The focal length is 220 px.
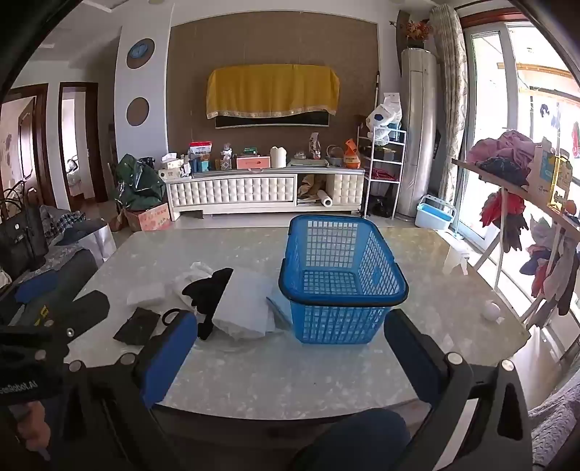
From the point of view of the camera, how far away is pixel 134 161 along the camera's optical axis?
4.614 feet

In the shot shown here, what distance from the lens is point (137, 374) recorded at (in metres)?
0.05

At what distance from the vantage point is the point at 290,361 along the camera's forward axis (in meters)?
0.31

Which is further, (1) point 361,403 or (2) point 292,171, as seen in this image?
(2) point 292,171

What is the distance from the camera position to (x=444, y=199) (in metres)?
1.65

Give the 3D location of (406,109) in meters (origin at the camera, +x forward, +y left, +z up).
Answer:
(1.467, -1.017, 1.205)

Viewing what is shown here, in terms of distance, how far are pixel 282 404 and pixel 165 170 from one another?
5.954 feet

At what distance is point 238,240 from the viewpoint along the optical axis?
650 millimetres

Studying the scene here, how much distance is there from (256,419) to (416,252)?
23.28 inches

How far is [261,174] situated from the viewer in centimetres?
166.1

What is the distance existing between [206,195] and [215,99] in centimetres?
87.6

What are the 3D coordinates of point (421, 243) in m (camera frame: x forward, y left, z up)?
(0.633, -0.426, 0.012)

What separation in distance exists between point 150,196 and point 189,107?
91.0 centimetres

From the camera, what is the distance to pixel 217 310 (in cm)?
33.2

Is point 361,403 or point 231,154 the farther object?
point 231,154

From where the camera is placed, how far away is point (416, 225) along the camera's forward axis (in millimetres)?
1748

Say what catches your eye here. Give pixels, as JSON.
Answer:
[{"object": "blue basket", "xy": [341, 290]}]

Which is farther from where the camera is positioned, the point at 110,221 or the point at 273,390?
the point at 110,221
